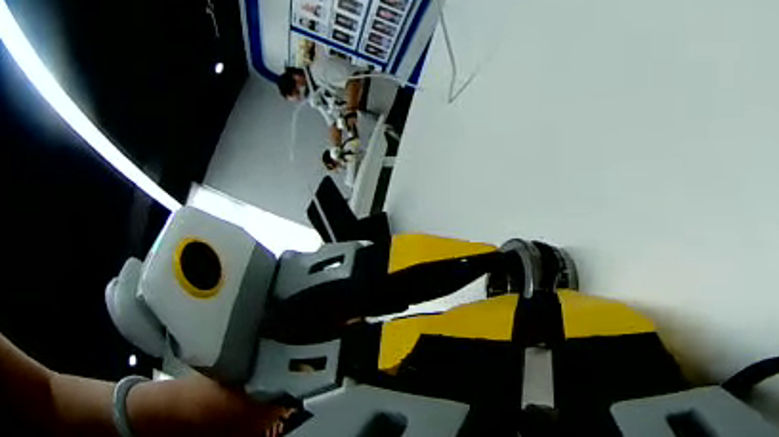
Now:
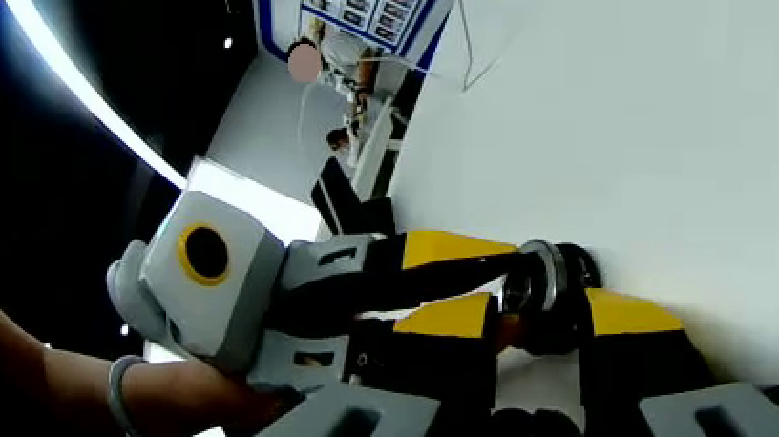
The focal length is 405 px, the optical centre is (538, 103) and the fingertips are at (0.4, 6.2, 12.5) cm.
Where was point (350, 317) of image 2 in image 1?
[341, 322]
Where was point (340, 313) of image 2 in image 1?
[332, 320]
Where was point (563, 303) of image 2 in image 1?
[543, 300]
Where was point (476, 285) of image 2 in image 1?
[460, 285]
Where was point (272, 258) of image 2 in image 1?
[264, 269]
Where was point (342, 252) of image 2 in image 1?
[331, 260]
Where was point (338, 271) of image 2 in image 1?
[328, 279]
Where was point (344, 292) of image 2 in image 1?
[334, 299]
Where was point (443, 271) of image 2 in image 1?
[428, 274]
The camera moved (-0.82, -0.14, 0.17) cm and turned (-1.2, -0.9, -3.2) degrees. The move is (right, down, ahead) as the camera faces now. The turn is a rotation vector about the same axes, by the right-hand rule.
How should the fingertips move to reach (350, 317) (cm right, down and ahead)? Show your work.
Same point in image 1: (341, 322)
Lens distortion: too large to triangulate
Depth by eye ~ 14.9 cm
Right of the camera ~ -8.4 cm
Down from the camera ~ 9.6 cm
From the fingertips = (right, down, depth) - fingertips = (-8.4, 9.6, 14.9) - (0.4, 6.2, 12.5) = (-8.8, 3.4, 2.4) cm
Between the fingers? no
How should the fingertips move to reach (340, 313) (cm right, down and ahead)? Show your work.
Same point in image 1: (332, 320)
Lens distortion: too large to triangulate
Depth by eye ~ 14.7 cm
Right of the camera ~ -8.8 cm
Down from the camera ~ 9.4 cm
From the fingertips = (right, down, depth) - fingertips = (-8.8, 9.4, 14.7) - (0.4, 6.2, 12.5) = (-9.2, 3.2, 2.2) cm
Between the fingers? no
